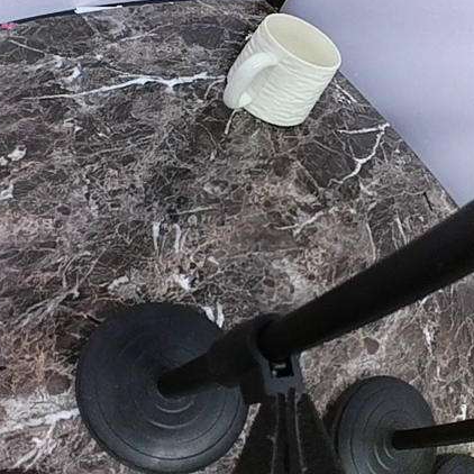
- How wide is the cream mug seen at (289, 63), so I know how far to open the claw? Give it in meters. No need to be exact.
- 0.09 m
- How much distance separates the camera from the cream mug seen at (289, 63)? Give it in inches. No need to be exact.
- 14 in
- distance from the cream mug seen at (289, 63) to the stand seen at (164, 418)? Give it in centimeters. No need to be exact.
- 31 cm
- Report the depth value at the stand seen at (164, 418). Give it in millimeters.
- 193 mm
